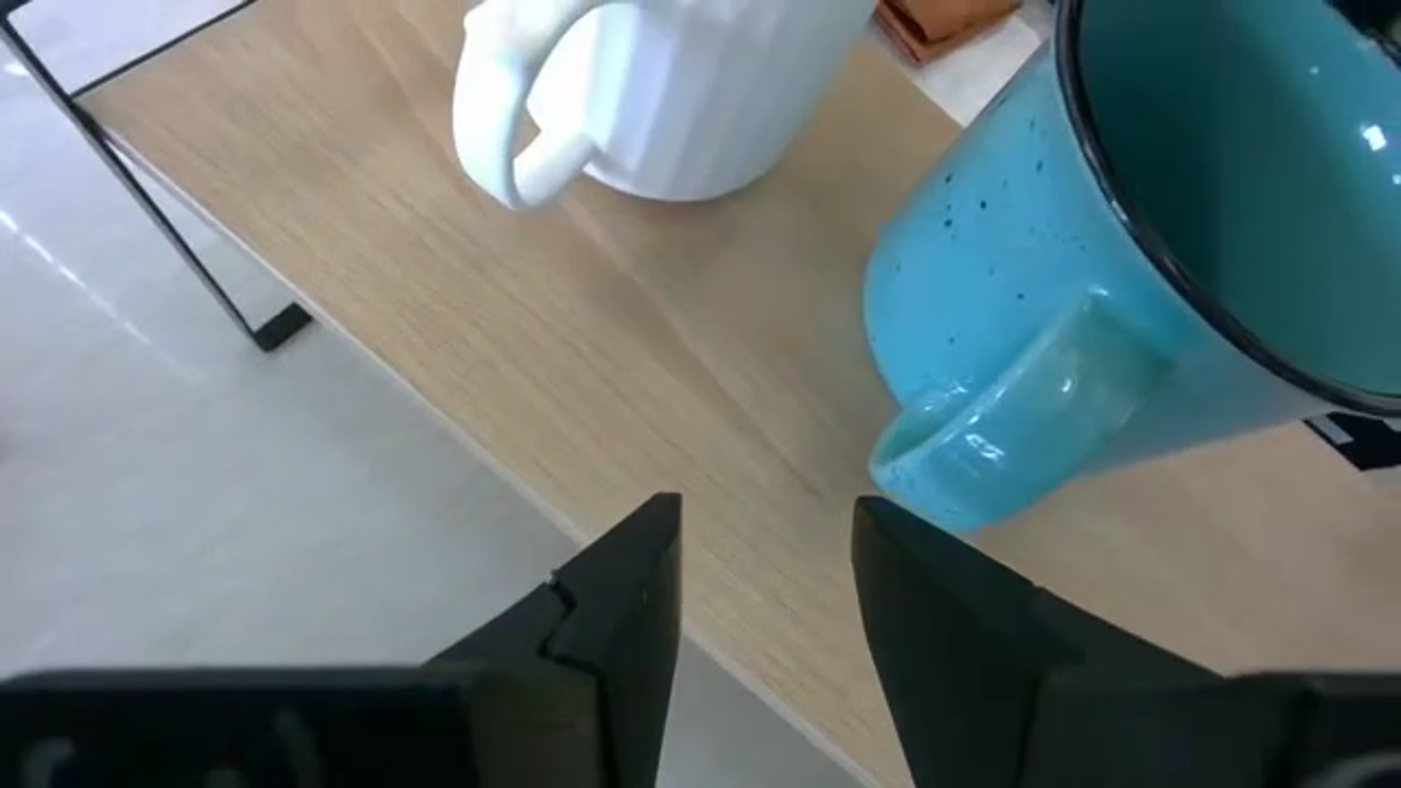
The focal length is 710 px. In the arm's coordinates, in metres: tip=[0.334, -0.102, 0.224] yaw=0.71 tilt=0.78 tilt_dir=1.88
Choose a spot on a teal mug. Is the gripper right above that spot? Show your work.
Teal mug: pixel (1130, 305)
Where the gripper would land: (644, 575)
Gap right in the image ≈ 0.064 m
Gap up in the image ≈ 0.041 m
Image right, in the arm's axes = (cos(yaw), sin(yaw)) = (cos(0.71), sin(0.71)) = (0.758, 0.652)
Image up, in the arm's axes = (-sin(yaw), cos(yaw)) = (-0.652, 0.758)
Move = gap right * image right + gap up * image up = 0.064 * (0.758, 0.652) + 0.041 * (-0.652, 0.758) = (0.022, 0.073) m
Goal = tip + move = (0.334, -0.102) + (0.022, 0.073) = (0.356, -0.029) m
Length of the move = sqrt(0.022^2 + 0.073^2) = 0.076 m
Lined up (within 0.02 m)? 0.076 >= 0.02, so no
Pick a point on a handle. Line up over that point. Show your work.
Handle: pixel (979, 449)
Where the gripper would land: (644, 575)
Gap right in the image ≈ 0.050 m
Gap up in the image ≈ 0.020 m
Image right, in the arm's axes = (cos(yaw), sin(yaw)) = (cos(0.71), sin(0.71)) = (0.758, 0.652)
Image up, in the arm's axes = (-sin(yaw), cos(yaw)) = (-0.652, 0.758)
Move = gap right * image right + gap up * image up = 0.050 * (0.758, 0.652) + 0.020 * (-0.652, 0.758) = (0.025, 0.048) m
Goal = tip + move = (0.334, -0.102) + (0.025, 0.048) = (0.359, -0.054) m
Length of the move = sqrt(0.025^2 + 0.048^2) = 0.054 m
Lined up before the move (within 0.02 m)? 0.054 >= 0.02, so no
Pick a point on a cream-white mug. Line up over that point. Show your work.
Cream-white mug: pixel (668, 88)
Where the gripper would land: (644, 575)
Gap right in the image ≈ -0.014 m (measured parallel to the ground, though from here the point appears right of the landing spot)
Gap up in the image ≈ 0.095 m
Image right, in the arm's axes = (cos(yaw), sin(yaw)) = (cos(0.71), sin(0.71)) = (0.758, 0.652)
Image up, in the arm's axes = (-sin(yaw), cos(yaw)) = (-0.652, 0.758)
Move = gap right * image right + gap up * image up = -0.014 * (0.758, 0.652) + 0.095 * (-0.652, 0.758) = (-0.073, 0.063) m
Goal = tip + move = (0.334, -0.102) + (-0.073, 0.063) = (0.261, -0.039) m
Length of the move = sqrt((-0.073)^2 + 0.063^2) = 0.096 m
Lined up before the move (within 0.02 m)? 0.096 >= 0.02, so no
